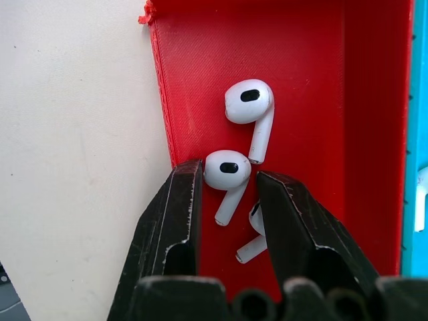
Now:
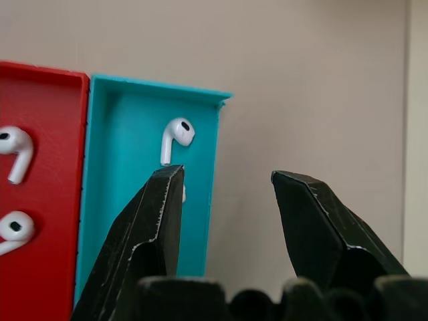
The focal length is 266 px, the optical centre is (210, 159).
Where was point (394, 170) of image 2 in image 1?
out of view
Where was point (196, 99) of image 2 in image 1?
out of view
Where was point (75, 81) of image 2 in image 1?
out of view
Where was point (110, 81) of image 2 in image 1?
out of view
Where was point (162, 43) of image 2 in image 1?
out of view
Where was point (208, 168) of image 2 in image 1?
out of view
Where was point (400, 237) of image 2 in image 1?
out of view
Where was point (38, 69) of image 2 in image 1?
out of view
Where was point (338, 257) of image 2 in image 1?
on the gripper
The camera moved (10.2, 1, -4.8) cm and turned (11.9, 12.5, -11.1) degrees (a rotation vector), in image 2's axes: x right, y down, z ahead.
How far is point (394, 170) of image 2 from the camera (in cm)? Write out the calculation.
Match in image 1: out of view, so can't triangulate
Depth by eye ≈ 22.6 cm
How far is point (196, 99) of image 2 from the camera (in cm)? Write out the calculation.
Match in image 1: out of view, so can't triangulate
Depth by eye ≈ 16.7 cm
